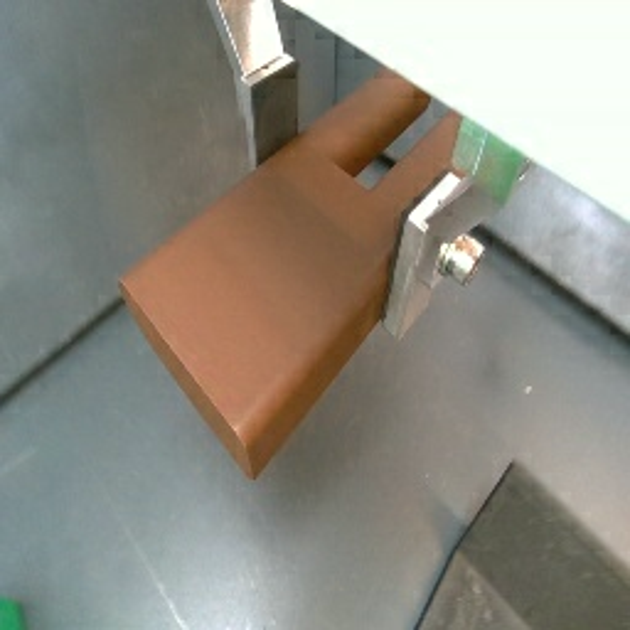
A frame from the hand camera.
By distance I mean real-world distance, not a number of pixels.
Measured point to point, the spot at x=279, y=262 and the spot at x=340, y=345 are 0.029 metres apart.
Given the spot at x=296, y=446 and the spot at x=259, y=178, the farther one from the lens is the spot at x=296, y=446.
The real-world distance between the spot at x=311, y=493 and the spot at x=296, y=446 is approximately 0.020 metres.
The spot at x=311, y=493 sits 0.193 metres from the camera.
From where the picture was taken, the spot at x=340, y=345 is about 0.125 metres away.
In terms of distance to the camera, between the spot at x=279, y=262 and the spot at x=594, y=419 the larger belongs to the spot at x=594, y=419.
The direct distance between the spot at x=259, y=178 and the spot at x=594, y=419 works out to 0.208 metres.
